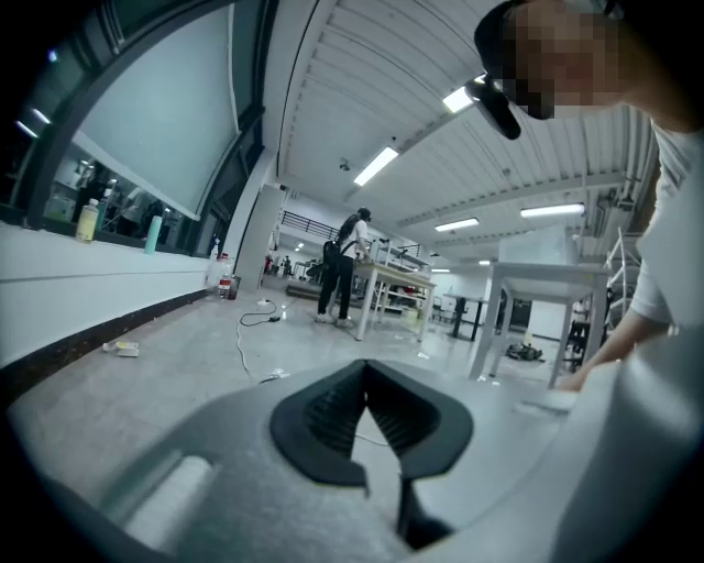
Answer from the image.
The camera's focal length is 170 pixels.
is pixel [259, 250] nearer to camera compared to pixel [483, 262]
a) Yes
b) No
a) Yes
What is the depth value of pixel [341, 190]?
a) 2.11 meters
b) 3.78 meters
b) 3.78 meters
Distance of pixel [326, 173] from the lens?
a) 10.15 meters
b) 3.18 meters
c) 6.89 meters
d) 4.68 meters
b) 3.18 meters
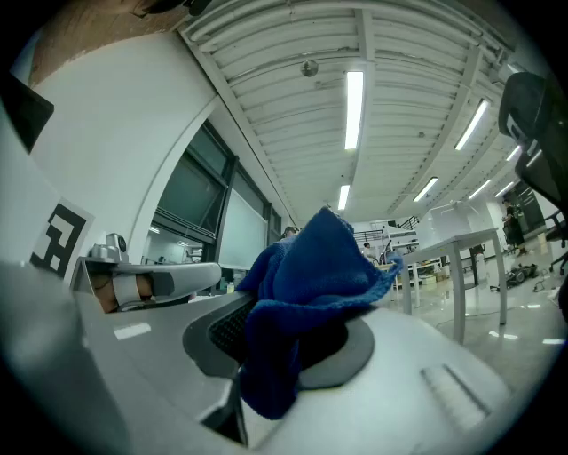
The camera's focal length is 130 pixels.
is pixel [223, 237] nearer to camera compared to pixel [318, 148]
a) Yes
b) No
a) Yes
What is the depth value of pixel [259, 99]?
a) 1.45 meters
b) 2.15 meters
a) 1.45 meters
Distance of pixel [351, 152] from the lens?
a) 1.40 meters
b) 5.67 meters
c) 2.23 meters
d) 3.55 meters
c) 2.23 meters
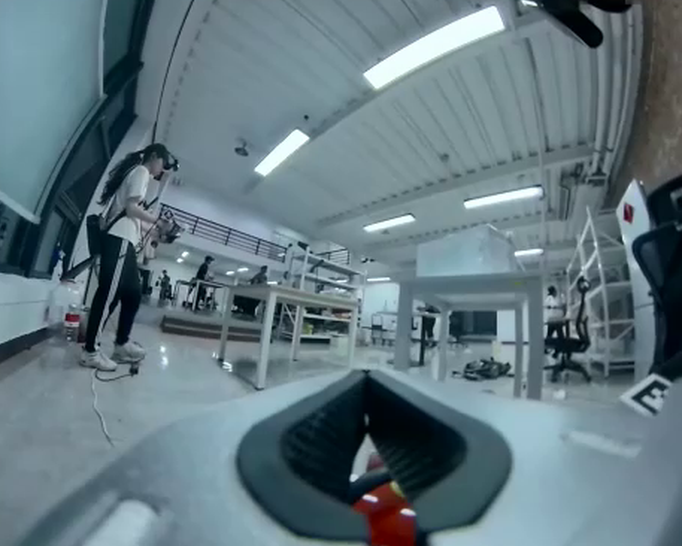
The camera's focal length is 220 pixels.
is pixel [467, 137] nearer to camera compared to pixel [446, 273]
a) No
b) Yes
a) No
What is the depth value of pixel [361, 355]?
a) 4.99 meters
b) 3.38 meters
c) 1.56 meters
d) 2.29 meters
b) 3.38 meters
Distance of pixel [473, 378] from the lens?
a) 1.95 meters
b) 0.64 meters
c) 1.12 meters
a) 1.95 meters
